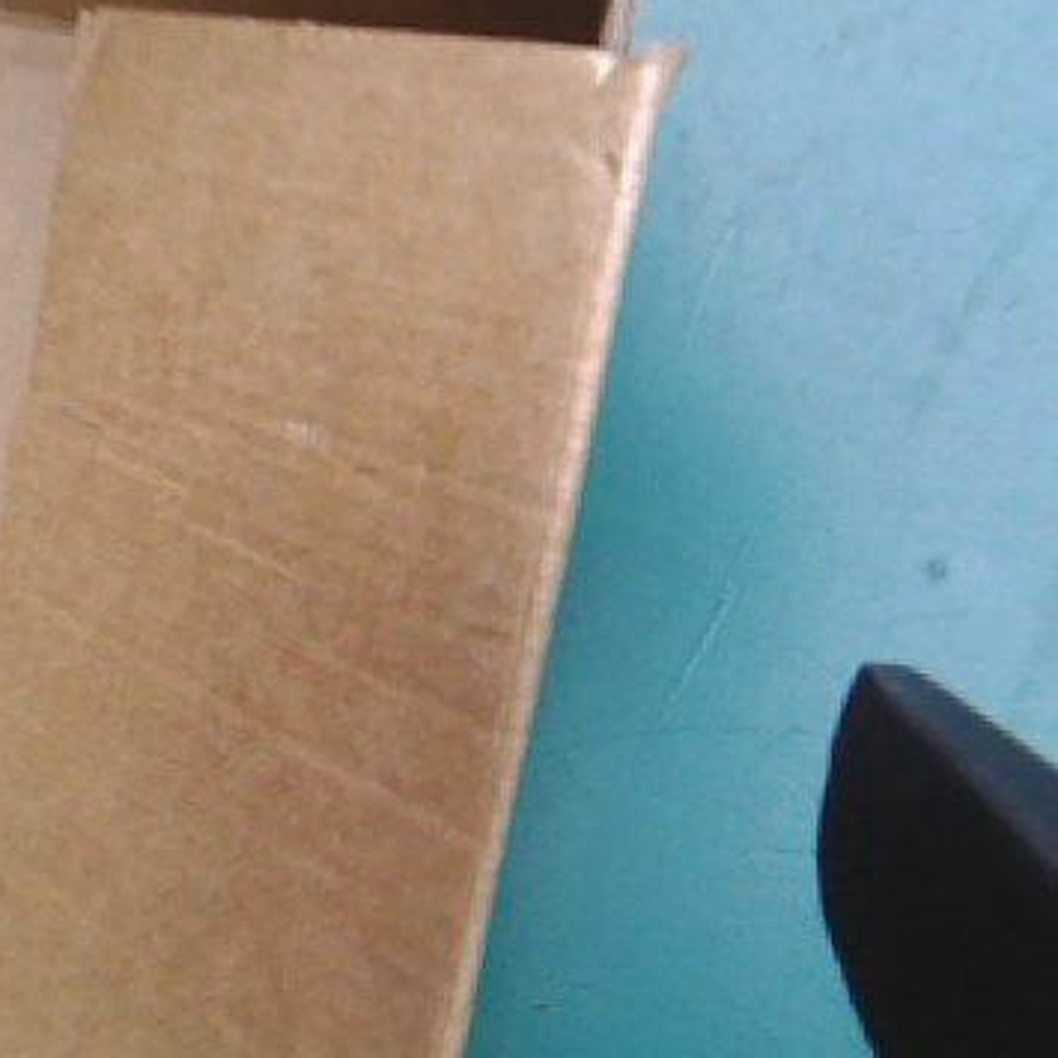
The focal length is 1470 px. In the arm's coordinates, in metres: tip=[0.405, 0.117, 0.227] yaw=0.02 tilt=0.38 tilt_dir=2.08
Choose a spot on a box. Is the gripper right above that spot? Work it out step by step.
Box: at (13, 219)
Spot straight below the gripper: (503, 532)
Offset right in the image ~ -0.096 m
Offset up in the image ~ 0.057 m
Image right, in the arm's axes = (cos(yaw), sin(yaw)) = (cos(0.02), sin(0.02)) = (1.000, 0.020)
Image up, in the arm's axes = (-sin(yaw), cos(yaw)) = (-0.020, 1.000)
Move = offset right * image right + offset up * image up = -0.096 * (1.000, 0.020) + 0.057 * (-0.020, 1.000) = (-0.097, 0.055) m
Target = tip + move = (0.405, 0.117) + (-0.097, 0.055) = (0.308, 0.172) m
Length of the move = sqrt((-0.097)**2 + 0.055**2) = 0.112 m
Lined up (within 0.02 m)? 0.112 >= 0.02, so no
